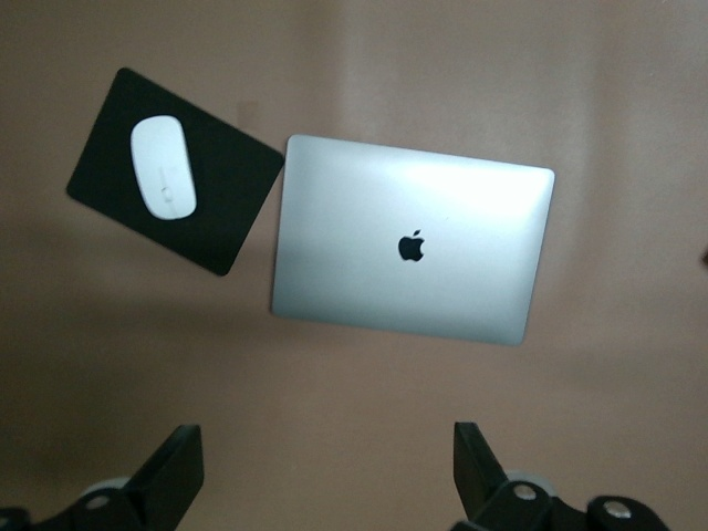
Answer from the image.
The gripper is lined up with the silver-grey laptop at [404, 240] once it moves 6.3 centimeters right and 6.7 centimeters up.
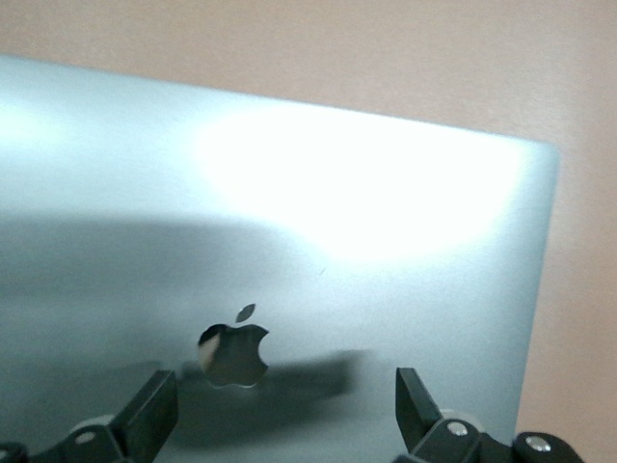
The gripper is lined up with the apple logo at [228, 351] once it moves 2.7 centimeters left and 1.0 centimeters up.
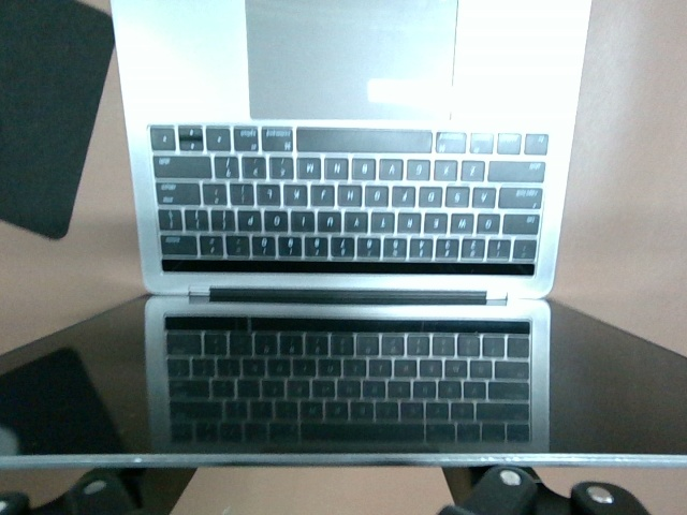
The gripper is lined up with the keyboard at [271, 199] once it moves 4.3 centimeters left and 9.5 centimeters up.
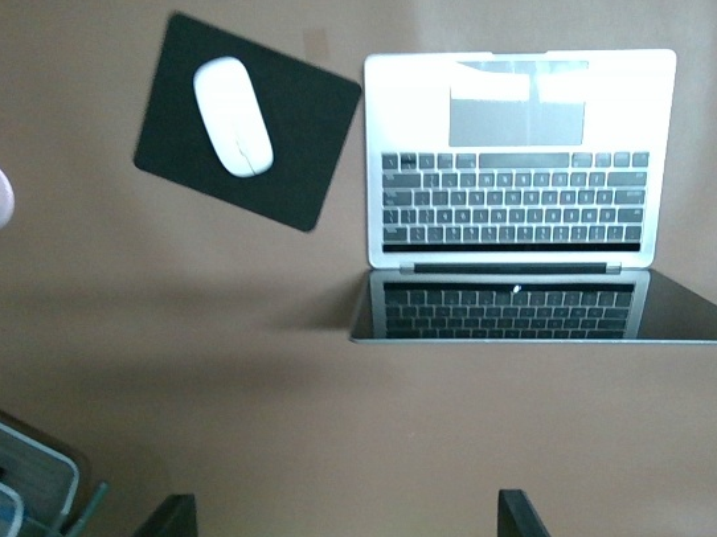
The gripper is lined up with the silver-grey laptop at [515, 165] once it moves 14.5 centimeters right and 17.7 centimeters up.
